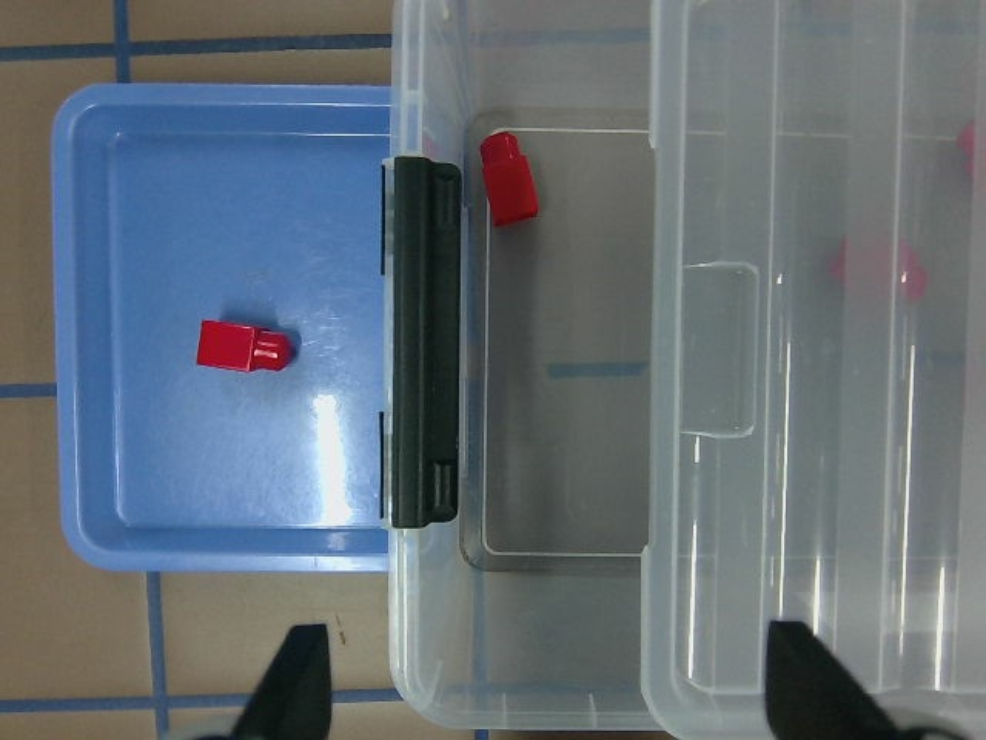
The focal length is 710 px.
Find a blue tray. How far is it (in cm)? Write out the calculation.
Position in the image: (213, 201)
Edges: (221, 87), (221, 568)
Span in the image = 568 - 87 = 481 px
Real span ≈ 33.2 cm
Depth = focal length × real span / span in the image = 710 × 33.2 / 481 = 49.0 cm
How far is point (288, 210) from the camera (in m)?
0.510
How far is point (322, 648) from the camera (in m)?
0.138
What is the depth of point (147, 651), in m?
0.525
